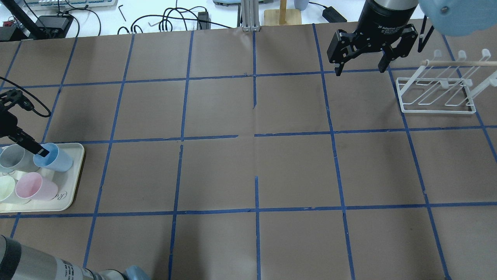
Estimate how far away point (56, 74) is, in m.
1.043
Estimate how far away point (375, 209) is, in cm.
76.8
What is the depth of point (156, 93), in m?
0.982
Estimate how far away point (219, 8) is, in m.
1.235
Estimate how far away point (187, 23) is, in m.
1.198
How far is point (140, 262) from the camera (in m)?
0.743
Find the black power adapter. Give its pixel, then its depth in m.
(330, 14), 1.162 m
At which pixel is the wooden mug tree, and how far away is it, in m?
(282, 16), 1.144 m
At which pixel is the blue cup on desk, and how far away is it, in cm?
(300, 5), 117.9 cm
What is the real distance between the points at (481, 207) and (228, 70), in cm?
88.1
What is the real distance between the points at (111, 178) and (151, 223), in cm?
20.4
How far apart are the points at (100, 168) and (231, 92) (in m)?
0.494
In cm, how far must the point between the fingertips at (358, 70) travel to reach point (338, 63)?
6.4
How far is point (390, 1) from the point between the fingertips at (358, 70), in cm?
18.9
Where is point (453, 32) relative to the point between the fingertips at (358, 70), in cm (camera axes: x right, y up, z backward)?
-1.5, -3.3, 28.6
